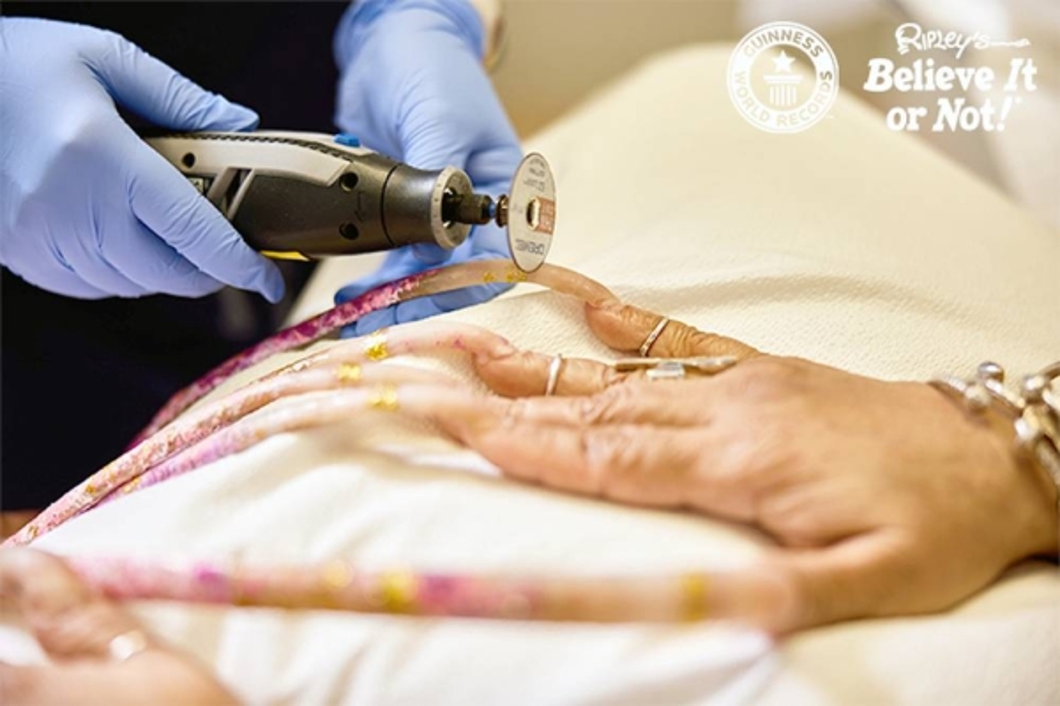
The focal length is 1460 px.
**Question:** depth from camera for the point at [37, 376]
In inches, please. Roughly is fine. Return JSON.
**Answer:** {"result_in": 24}

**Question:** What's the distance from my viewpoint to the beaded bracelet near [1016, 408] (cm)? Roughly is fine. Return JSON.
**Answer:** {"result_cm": 43}

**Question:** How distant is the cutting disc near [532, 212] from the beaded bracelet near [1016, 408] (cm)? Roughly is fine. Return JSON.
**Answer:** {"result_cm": 16}

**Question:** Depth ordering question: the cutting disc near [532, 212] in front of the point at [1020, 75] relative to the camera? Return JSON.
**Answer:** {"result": true}

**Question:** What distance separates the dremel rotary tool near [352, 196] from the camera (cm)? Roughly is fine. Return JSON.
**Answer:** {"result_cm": 47}

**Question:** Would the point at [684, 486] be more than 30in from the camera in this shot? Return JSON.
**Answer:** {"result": false}

